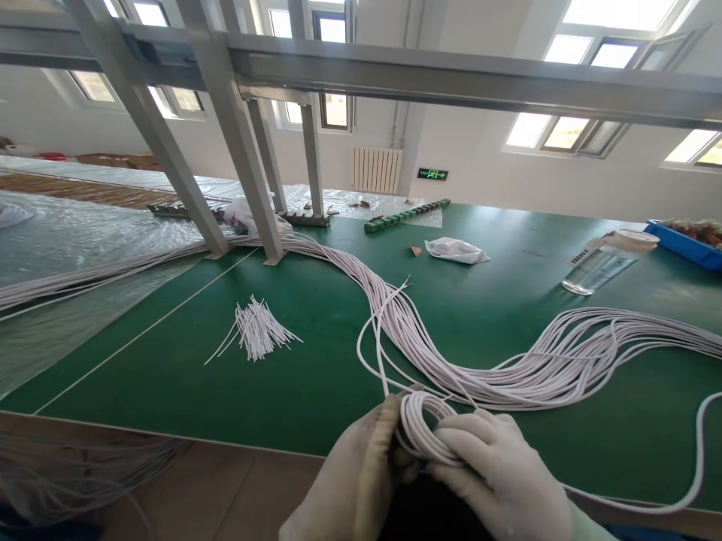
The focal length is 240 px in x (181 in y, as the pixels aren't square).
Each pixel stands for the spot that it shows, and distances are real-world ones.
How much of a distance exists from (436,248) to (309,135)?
0.519m

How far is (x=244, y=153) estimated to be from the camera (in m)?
0.423

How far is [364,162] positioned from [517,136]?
1761mm

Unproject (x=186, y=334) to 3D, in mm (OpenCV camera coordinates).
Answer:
(-286, 140, 430)

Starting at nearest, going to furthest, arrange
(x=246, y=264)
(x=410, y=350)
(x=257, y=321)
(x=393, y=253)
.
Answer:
(x=410, y=350)
(x=257, y=321)
(x=246, y=264)
(x=393, y=253)

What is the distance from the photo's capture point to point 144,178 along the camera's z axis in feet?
3.841

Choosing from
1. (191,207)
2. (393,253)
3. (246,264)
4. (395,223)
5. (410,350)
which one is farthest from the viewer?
(395,223)

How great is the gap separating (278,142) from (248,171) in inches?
111.31

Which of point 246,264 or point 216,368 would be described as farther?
point 246,264

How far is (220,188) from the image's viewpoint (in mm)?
1133

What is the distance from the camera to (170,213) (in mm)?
840

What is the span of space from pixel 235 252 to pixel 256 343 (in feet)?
1.210

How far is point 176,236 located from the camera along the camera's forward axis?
718 millimetres

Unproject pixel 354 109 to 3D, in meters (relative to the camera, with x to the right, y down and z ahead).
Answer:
(-0.046, -2.002, 2.222)

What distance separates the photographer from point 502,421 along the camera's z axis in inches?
8.83

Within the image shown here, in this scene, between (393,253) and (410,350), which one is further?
(393,253)

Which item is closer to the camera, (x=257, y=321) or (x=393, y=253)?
(x=257, y=321)

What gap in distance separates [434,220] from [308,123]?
55.6 cm

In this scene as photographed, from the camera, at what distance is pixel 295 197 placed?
1.046 metres

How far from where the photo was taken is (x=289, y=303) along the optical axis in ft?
1.594

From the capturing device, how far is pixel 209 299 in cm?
49.6

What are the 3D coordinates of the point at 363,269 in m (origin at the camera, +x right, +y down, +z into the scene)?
(0.008, -0.003, 0.550)

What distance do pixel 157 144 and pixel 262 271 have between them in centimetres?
33.8
